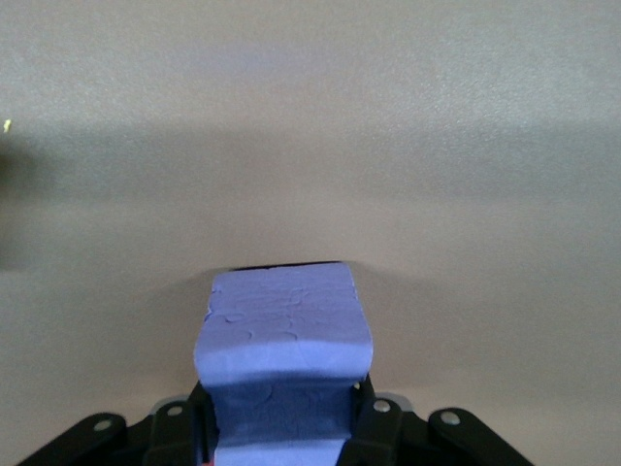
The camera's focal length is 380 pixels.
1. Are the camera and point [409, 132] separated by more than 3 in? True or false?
true
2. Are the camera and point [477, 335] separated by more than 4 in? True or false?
true
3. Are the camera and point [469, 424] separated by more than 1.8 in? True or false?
true
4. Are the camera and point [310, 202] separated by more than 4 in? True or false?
true
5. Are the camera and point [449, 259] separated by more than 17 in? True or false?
false
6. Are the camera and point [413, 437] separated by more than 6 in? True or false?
false
